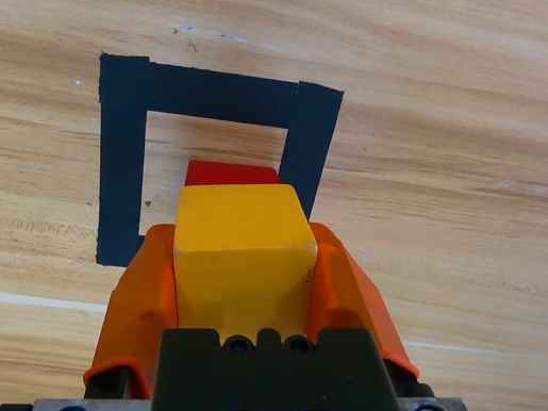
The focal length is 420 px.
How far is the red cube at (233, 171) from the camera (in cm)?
19.3
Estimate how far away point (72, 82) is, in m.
0.17
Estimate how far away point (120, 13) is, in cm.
16.3
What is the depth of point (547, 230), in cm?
20.5
